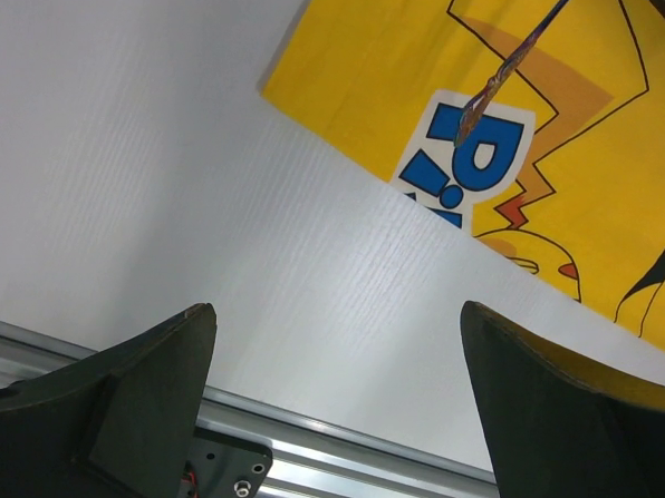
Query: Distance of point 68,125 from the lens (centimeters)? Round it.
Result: The camera is 25 centimeters from point 68,125.
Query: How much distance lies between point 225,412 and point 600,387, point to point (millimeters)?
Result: Around 310 millimeters, point to point.
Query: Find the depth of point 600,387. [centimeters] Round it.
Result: Roughly 7 centimeters from the viewpoint.
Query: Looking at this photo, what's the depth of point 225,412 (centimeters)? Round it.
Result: It's roughly 34 centimeters from the lens.
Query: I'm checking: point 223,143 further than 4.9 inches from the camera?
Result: Yes
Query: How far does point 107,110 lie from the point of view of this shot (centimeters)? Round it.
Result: I'd say 25 centimeters.
